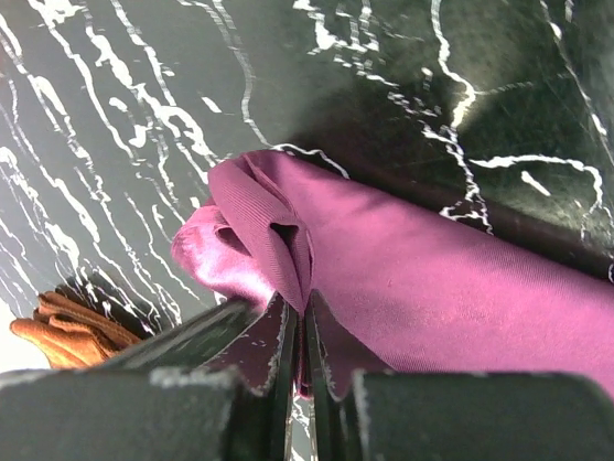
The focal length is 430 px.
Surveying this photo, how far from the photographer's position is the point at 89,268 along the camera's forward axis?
13.60 inches

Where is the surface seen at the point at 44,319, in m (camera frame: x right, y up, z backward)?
(-0.233, -0.079, -0.377)

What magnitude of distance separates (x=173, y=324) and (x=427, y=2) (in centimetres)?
26.4

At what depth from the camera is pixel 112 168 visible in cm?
26.6

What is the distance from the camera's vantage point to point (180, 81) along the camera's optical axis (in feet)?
0.68

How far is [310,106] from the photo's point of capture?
176 millimetres

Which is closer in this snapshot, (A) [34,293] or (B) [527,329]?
(B) [527,329]

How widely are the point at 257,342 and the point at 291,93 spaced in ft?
0.38

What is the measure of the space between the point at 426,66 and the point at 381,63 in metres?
0.02

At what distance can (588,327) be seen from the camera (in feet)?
0.47

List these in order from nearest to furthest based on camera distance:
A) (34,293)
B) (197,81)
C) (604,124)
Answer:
(604,124) → (197,81) → (34,293)

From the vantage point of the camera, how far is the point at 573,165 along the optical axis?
0.14m

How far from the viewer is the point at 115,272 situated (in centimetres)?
32.5

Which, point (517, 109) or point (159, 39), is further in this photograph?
point (159, 39)

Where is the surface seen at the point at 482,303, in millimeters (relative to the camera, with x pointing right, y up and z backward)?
(65, -27, -158)

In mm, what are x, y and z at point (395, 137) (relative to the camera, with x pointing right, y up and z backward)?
(33, 35, -163)

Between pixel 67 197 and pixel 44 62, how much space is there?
0.316 feet

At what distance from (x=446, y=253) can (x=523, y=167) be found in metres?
0.04

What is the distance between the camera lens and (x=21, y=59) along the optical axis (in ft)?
0.87

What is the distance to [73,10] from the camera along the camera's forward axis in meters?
0.22

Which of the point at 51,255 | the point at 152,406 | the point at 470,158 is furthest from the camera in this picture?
the point at 51,255

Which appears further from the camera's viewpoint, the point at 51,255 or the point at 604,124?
the point at 51,255

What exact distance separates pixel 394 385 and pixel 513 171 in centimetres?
12.9
